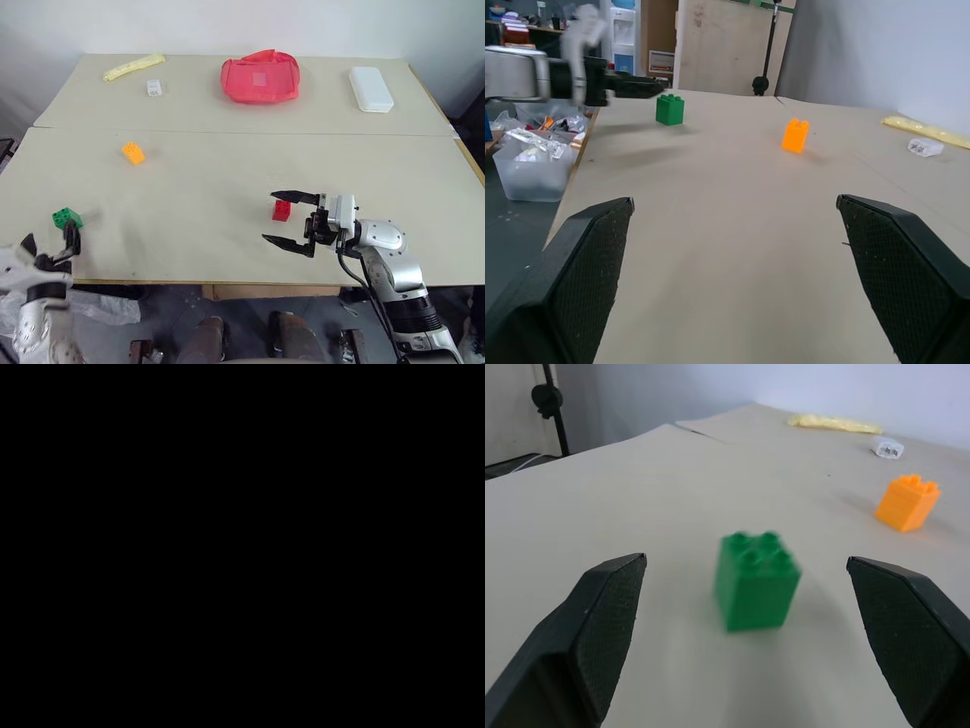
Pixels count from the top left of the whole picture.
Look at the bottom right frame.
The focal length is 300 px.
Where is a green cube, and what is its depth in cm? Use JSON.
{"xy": [756, 579], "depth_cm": 12.3}
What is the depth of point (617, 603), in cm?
7.5
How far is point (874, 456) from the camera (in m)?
0.442
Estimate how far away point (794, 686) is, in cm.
11.5
